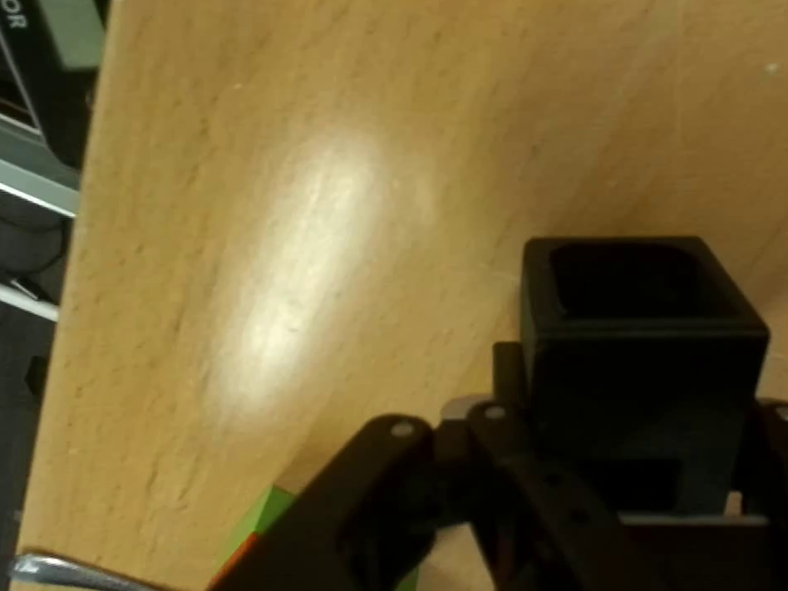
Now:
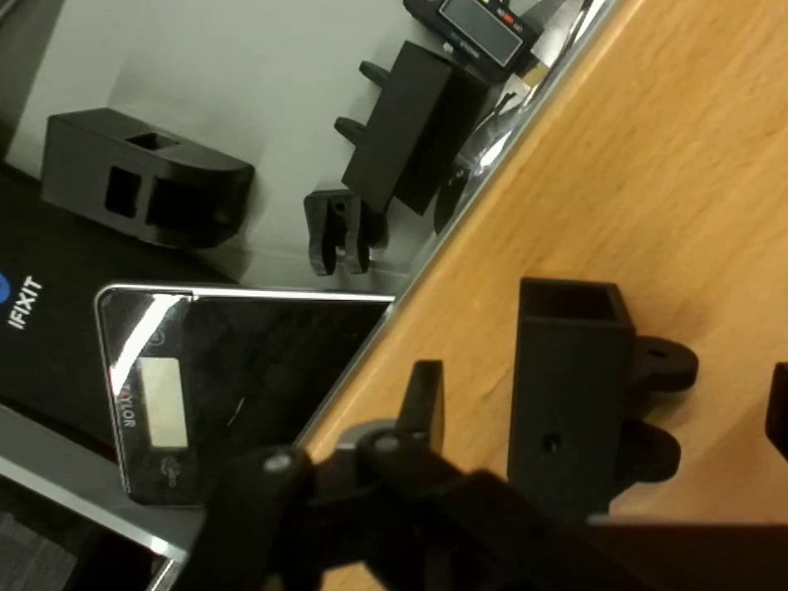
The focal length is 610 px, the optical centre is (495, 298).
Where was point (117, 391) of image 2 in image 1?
out of view
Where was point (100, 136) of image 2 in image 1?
out of view
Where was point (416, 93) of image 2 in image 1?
out of view
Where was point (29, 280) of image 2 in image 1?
out of view
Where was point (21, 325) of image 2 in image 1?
out of view
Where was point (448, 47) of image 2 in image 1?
out of view
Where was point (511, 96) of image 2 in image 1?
out of view
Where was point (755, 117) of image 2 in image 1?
out of view
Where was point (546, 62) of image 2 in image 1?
out of view
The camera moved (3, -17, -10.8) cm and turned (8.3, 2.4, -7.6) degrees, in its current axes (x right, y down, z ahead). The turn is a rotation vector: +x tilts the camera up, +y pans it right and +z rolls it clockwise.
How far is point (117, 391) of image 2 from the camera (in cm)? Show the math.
Same point in image 1: out of view, so can't triangulate
Depth by eye ≈ 34.6 cm
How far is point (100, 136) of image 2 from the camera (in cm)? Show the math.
Same point in image 1: out of view, so can't triangulate
Depth by eye ≈ 29.1 cm
